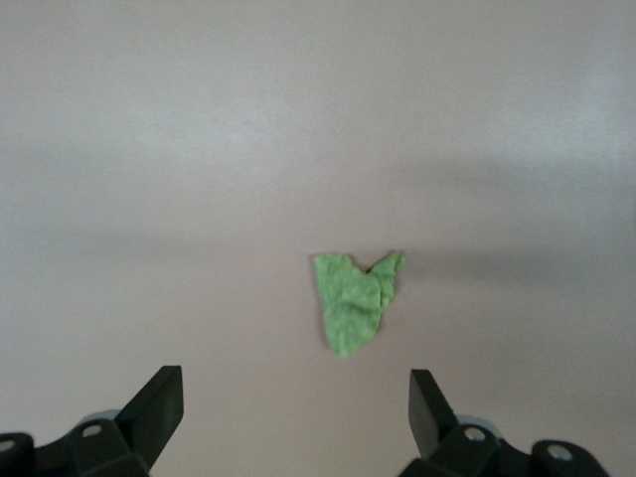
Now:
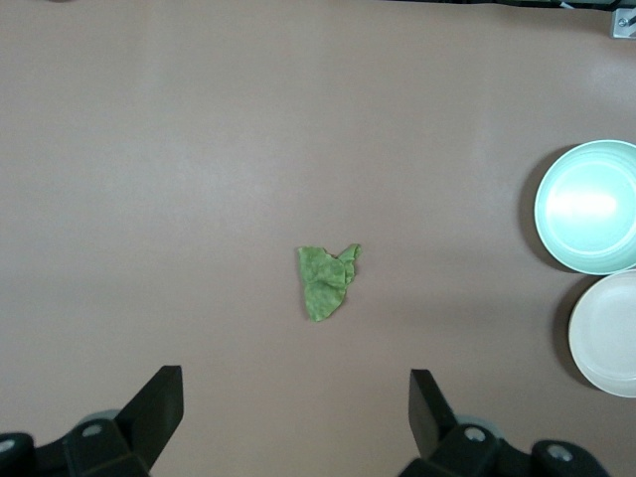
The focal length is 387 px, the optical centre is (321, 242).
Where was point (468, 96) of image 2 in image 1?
[587, 18]
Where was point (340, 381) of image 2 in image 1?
[372, 425]
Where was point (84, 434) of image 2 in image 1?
on the gripper
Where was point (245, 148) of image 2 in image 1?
[235, 112]
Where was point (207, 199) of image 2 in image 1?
[184, 187]
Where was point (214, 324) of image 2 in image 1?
[205, 353]
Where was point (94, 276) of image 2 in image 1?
[47, 291]
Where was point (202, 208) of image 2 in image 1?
[178, 200]
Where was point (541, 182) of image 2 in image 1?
out of view
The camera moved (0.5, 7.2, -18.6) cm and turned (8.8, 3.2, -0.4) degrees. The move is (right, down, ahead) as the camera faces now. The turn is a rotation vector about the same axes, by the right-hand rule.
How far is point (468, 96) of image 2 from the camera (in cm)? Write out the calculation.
Same point in image 1: (587, 18)
Lens distortion: small
With the camera's turn undone = (587, 18) rotated by (-8.8, -3.2, 0.4) degrees = (541, 99)
Parallax in x = 541 − 468 = 73 px
Pixels from centre = 541 − 321 = 220 px
Depth = (focal length × move right − pixels from centre × move ahead) ÷ parallax = (387 × 0.5 − 220 × (-18.6)) ÷ 73 = (193.5 − (-4092)) ÷ 73 = 4285.5 ÷ 73 = 58.7 cm
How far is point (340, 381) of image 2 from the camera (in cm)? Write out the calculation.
Same point in image 1: (372, 425)
Lens distortion: small
With the camera's turn undone = (372, 425) rotated by (-8.8, -3.2, 0.4) degrees = (352, 503)
Parallax in y = 503 − 381 = 122 px
Pixels from centre = 503 − 242 = 261 px
Depth = (focal length × move down − pixels from centre × move ahead) ÷ parallax = (387 × 7.2 − 261 × (-18.6)) ÷ 122 = (2786.4 − (-4854.6)) ÷ 122 = 7641 ÷ 122 = 62.6 cm
